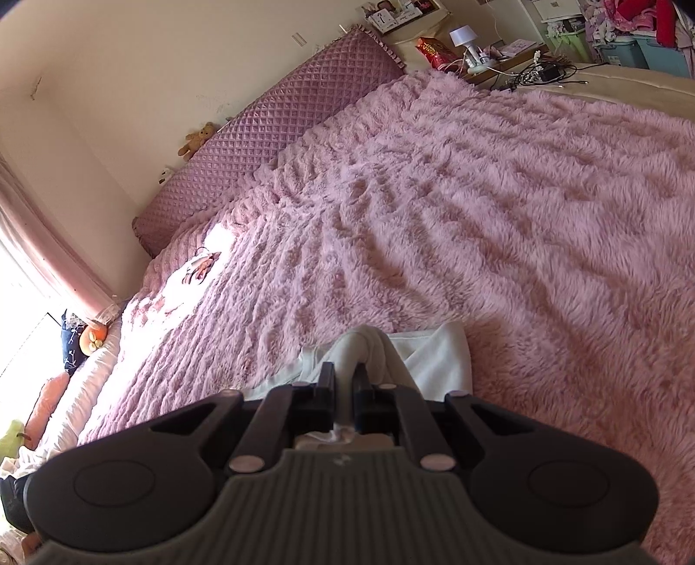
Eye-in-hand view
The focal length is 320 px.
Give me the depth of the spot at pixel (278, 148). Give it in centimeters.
168.0 cm
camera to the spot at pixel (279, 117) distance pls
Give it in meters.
1.610 m
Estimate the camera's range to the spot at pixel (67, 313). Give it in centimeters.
139.8 cm
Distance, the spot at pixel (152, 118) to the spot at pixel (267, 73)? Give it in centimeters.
88.2 cm
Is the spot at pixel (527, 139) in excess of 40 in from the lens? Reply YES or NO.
NO
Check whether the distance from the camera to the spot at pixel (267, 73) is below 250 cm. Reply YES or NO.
YES
